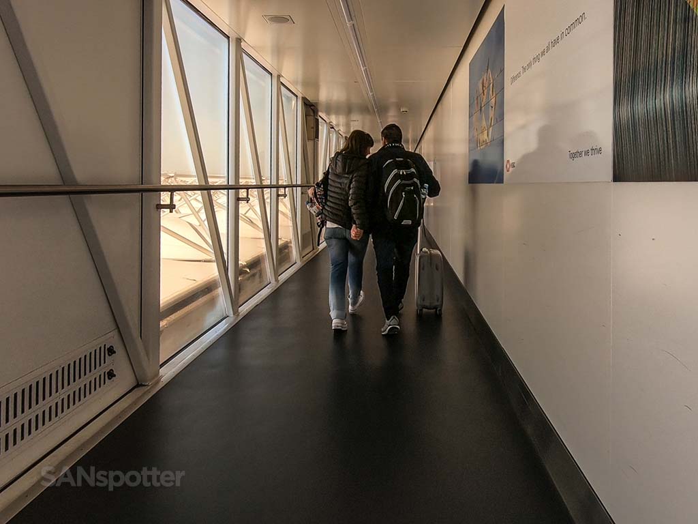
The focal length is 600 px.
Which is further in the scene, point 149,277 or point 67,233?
point 149,277

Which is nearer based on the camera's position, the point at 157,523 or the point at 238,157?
the point at 157,523

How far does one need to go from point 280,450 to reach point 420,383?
117 centimetres

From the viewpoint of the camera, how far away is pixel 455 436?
2.79 m

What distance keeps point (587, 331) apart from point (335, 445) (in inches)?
47.5

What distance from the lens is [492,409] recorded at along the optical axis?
3.15m

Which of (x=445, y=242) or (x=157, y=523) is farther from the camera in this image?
(x=445, y=242)

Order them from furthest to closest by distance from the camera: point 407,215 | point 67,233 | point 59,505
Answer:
point 407,215, point 67,233, point 59,505

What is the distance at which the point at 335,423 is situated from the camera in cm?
293

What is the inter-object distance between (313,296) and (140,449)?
3.88 meters

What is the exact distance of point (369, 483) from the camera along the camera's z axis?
2344mm

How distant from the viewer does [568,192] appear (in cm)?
232

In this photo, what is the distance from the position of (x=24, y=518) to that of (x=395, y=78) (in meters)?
6.62

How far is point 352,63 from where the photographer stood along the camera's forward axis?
6734 millimetres

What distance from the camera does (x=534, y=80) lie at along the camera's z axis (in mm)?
2883

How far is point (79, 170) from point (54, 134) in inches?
9.0

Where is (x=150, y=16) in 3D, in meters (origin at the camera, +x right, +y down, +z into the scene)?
(-1.14, -1.41, 3.46)

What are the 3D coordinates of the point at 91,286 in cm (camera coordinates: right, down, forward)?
(-127, 12, 297)

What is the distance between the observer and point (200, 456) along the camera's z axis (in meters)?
2.57

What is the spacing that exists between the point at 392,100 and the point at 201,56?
16.8ft

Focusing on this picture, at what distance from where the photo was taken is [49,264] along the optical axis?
259 cm

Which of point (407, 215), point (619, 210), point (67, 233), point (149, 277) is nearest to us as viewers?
point (619, 210)

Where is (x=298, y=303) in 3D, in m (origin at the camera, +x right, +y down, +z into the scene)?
(-0.51, 0.41, 6.05)
